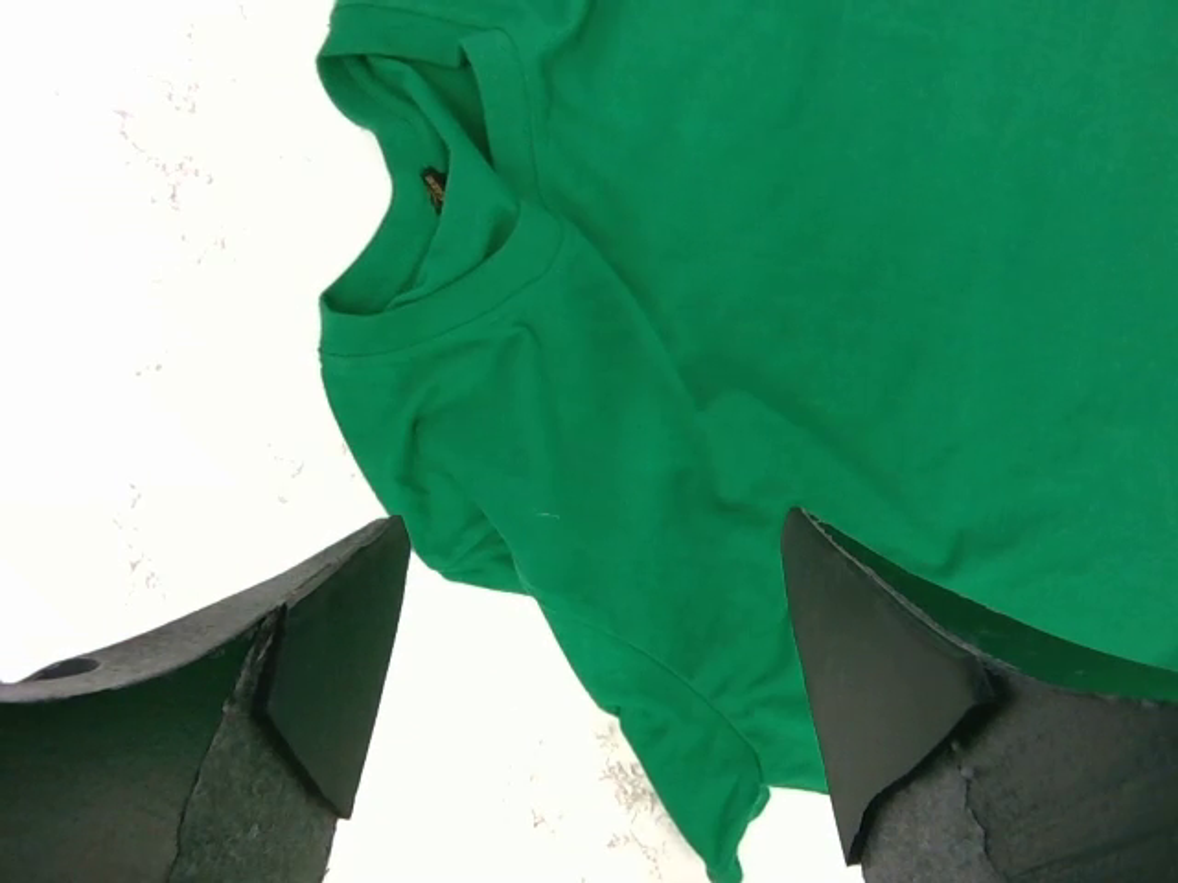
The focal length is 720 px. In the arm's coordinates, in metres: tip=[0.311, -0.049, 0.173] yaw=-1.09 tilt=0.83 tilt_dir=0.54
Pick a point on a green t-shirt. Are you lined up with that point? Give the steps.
Green t-shirt: pixel (709, 267)
Spot straight below the gripper: (620, 472)
Offset right in the image: about 0.036 m
Offset up in the image: about 0.083 m
Image right, in the arm's axes = (cos(yaw), sin(yaw)) = (cos(-1.09), sin(-1.09)) = (0.462, -0.887)
Image up, in the arm's axes = (-sin(yaw), cos(yaw)) = (0.887, 0.462)
Move = offset right * image right + offset up * image up = 0.036 * (0.462, -0.887) + 0.083 * (0.887, 0.462) = (0.090, 0.006) m
Goal = tip + move = (0.311, -0.049) + (0.090, 0.006) = (0.401, -0.043) m
Distance to move = sqrt(0.090^2 + 0.006^2) = 0.090 m
Lined up (within 0.02 m)? 0.090 >= 0.02, so no
